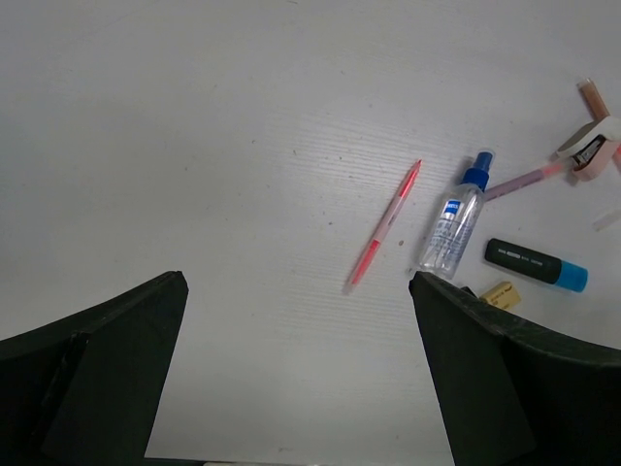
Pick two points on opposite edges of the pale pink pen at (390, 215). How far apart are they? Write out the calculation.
Physical size ≈ 14.7 cm
Opposite edges: (346, 294), (421, 160)
Size in pixels = sqrt((421 - 346)^2 + (294 - 160)^2) = 154 px
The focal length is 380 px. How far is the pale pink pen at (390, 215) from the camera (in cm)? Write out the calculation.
Distance from the camera = focal length * physical size / size in pixels = 380 * 14.7 / 154 = 36.3 cm
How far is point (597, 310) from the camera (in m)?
0.389
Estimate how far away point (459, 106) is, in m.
0.381
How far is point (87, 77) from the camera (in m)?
0.325
